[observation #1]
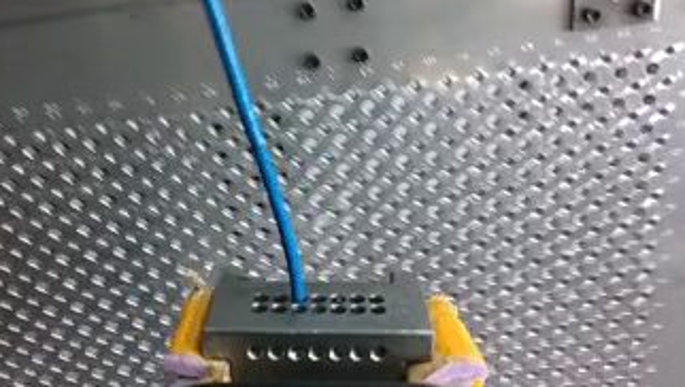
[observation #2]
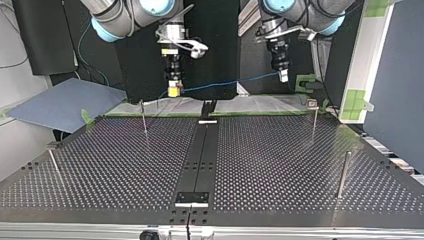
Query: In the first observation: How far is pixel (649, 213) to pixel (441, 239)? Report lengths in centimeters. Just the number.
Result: 14.5
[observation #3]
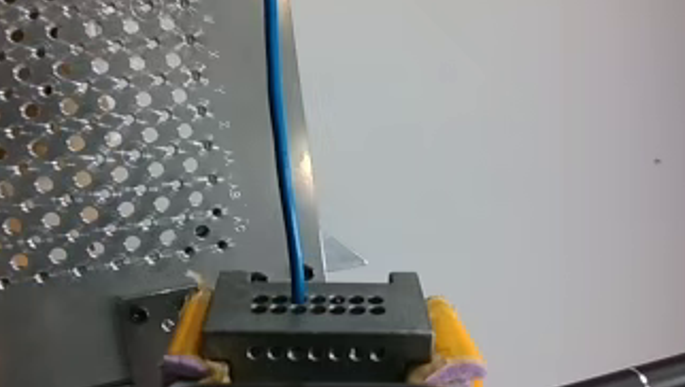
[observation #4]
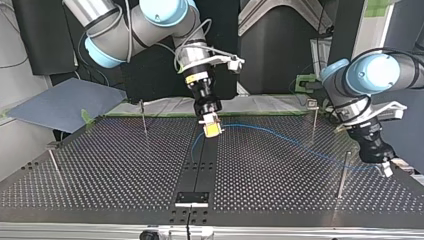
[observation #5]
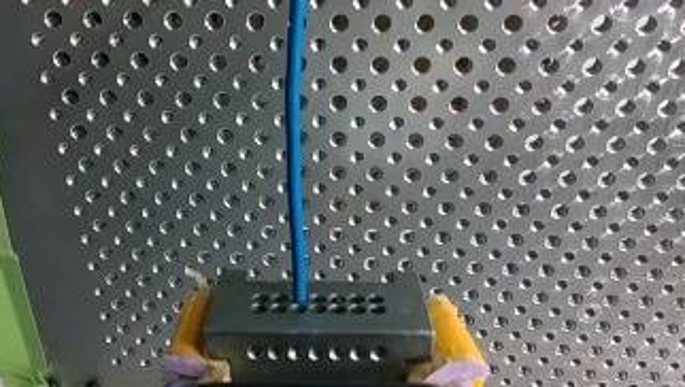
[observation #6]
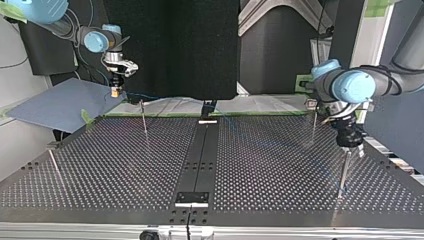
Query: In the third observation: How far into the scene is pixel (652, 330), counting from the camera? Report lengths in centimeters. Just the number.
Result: 53.0
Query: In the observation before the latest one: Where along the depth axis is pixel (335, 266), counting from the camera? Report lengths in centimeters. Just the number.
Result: 38.0
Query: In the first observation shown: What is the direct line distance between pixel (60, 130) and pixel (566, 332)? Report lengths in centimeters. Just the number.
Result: 38.9
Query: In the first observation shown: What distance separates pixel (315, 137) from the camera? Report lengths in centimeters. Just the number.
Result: 42.0
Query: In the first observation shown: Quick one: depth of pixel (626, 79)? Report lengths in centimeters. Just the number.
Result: 42.1
